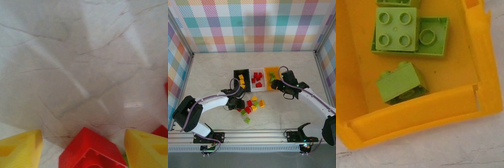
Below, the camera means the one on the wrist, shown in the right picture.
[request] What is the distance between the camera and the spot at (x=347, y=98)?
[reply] 205 mm
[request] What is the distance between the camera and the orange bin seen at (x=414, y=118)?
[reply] 184 mm
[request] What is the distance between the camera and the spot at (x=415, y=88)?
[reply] 211 mm
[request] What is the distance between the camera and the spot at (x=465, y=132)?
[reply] 212 mm
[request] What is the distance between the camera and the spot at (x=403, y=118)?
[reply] 184 mm
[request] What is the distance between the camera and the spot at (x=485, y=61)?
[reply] 155 mm
